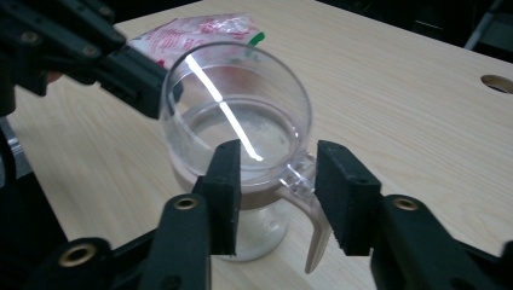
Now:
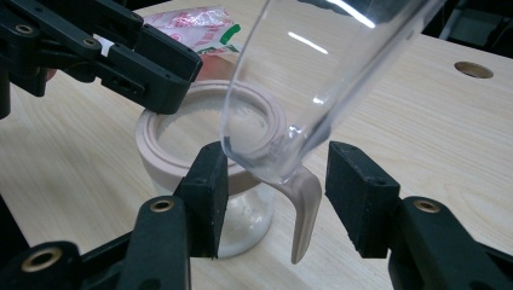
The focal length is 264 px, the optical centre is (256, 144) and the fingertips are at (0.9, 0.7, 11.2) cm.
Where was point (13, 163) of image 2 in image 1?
[52, 158]
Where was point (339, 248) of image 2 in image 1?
[351, 260]
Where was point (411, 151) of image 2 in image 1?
[429, 167]
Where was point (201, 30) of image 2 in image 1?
[226, 37]
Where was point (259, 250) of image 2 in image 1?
[274, 257]
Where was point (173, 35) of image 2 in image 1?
[200, 42]
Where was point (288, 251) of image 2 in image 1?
[302, 260]
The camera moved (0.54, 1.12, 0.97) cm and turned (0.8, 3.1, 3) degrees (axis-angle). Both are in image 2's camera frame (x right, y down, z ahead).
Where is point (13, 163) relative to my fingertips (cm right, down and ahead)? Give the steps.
Same point in image 1: (52, 158)
Lens distortion: small
With the camera's turn undone = (52, 158) rotated by (-0.8, -3.1, -3) degrees = (29, 174)
Parallax in x = 29 − 13 = 16 px
Pixels from centre = 29 − 256 = -227 px
Depth = (focal length × move right − pixels from centre × move ahead) / parallax = (264 × 0.54 − (-227) × 0.97) / 16 = (142.56 − (-220.19)) / 16 = 362.75 / 16 = 22.7 cm
Right of the camera = (x − centre x) × depth / focal length = (13 − 256) × 22.7 / 264 = -20.9 cm
Down from the camera = (y − centre y) × depth / focal length = (163 − 144) × 22.7 / 264 = 1.6 cm
From the fingertips = (right, down, depth) − fingertips = (-20.9, 1.6, 22.7) − (0.9, 0.7, 11.2) = (-21.8, 0.9, 11.5) cm
Between the fingers? no
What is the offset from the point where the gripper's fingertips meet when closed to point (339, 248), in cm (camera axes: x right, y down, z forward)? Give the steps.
Same point in image 1: (351, 260)
Lens distortion: small
With the camera's turn undone = (351, 260) rotated by (-0.8, -3.1, -3) degrees = (342, 258)
Parallax in y = 258 − 248 = 10 px
Pixels from centre = 258 − 144 = 114 px
Depth = (focal length × move down − pixels from centre × move ahead) / parallax = (264 × 1.12 − 114 × 0.97) / 10 = (295.68 − 110.58) / 10 = 185.1 / 10 = 18.5 cm
Right of the camera = (x − centre x) × depth / focal length = (339 − 256) × 18.5 / 264 = 5.8 cm
Down from the camera = (y − centre y) × depth / focal length = (248 − 144) × 18.5 / 264 = 7.3 cm
From the fingertips = (right, down, depth) − fingertips = (5.8, 7.3, 18.5) − (0.9, 0.7, 11.2) = (4.9, 6.6, 7.3) cm
Between the fingers? no
